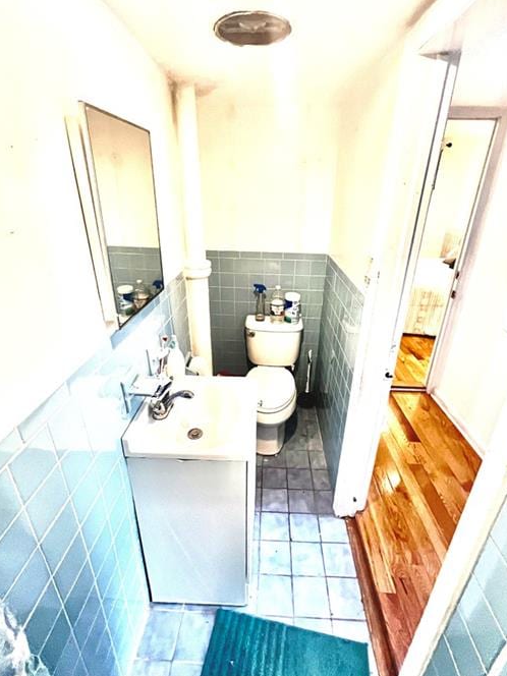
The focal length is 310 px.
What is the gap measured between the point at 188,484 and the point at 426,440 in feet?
5.75

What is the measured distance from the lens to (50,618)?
687mm

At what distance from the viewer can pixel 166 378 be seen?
114cm

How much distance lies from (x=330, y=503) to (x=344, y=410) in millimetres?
589

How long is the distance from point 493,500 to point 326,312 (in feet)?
4.97

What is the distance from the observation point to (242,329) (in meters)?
2.27

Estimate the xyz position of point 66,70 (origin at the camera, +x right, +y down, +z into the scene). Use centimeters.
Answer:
(-40, -57, 65)

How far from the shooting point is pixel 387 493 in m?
1.75

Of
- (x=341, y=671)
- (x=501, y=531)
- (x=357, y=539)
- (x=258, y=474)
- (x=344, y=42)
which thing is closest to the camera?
(x=501, y=531)

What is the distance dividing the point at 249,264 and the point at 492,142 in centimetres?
167

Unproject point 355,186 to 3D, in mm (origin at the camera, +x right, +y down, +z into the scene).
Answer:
(477, -705, 1410)

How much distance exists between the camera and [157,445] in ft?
3.38

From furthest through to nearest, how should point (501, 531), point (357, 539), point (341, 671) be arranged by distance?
point (357, 539)
point (341, 671)
point (501, 531)

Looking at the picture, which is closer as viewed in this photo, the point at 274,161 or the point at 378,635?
the point at 378,635

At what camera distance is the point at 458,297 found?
219 centimetres

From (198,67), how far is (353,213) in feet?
2.87

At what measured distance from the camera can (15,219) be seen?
54cm

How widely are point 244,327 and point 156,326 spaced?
99 centimetres

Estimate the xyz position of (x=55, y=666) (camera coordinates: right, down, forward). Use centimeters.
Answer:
(-43, 71, 72)

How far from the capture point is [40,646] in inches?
25.9

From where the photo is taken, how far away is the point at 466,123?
1.97 metres

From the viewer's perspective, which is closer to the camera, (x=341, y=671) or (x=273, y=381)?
(x=341, y=671)

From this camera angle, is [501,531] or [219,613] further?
[219,613]
